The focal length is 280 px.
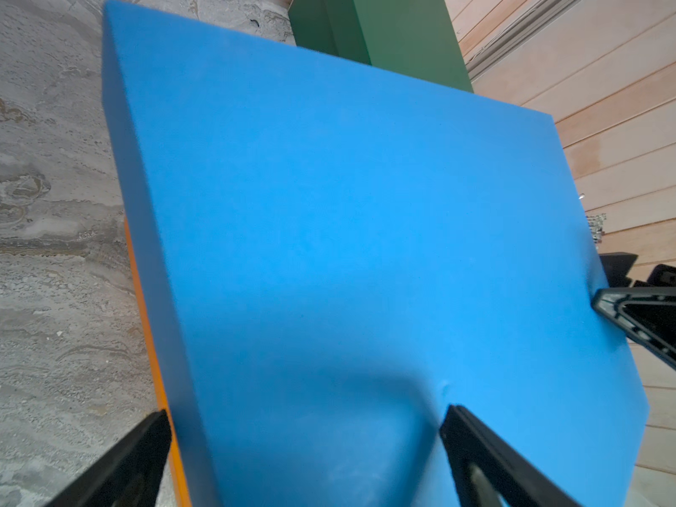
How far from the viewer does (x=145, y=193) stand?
2.58 inches

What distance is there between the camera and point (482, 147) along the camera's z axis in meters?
0.17

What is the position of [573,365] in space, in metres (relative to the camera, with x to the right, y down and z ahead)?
(0.135, 0.061, 0.179)

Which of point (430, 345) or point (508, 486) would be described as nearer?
point (508, 486)

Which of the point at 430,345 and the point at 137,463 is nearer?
the point at 137,463

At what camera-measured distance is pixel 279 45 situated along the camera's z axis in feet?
0.33

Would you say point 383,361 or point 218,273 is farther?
point 383,361

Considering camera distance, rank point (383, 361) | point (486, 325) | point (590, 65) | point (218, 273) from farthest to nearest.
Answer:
point (590, 65) > point (486, 325) > point (383, 361) > point (218, 273)

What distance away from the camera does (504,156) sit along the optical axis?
18.0 centimetres

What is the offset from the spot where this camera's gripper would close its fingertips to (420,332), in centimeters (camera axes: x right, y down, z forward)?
(3.9, -2.6, 1.1)

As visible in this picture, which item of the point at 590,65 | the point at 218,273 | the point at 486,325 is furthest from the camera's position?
the point at 590,65

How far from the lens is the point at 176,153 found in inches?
2.74

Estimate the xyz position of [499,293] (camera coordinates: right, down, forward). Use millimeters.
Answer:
(75, 18, 143)

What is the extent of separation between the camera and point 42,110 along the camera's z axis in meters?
0.23

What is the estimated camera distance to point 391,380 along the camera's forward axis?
0.09 metres

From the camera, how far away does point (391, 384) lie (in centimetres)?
9.2

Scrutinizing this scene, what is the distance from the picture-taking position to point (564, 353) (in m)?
0.17

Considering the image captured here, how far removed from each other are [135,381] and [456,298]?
0.27 metres

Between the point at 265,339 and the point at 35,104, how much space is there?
1.081ft

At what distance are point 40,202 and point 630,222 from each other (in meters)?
0.91

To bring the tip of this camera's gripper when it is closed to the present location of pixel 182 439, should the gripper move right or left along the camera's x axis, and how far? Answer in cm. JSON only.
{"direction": "left", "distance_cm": 3.2}

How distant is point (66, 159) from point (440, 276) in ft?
1.05

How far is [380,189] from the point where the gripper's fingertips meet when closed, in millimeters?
80

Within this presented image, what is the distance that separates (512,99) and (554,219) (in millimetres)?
659

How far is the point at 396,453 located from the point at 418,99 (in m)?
0.14

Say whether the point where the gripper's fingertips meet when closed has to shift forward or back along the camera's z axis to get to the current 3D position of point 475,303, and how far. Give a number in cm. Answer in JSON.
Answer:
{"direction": "forward", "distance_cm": 3.5}

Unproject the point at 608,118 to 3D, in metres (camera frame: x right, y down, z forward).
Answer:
(0.519, -0.244, 0.618)
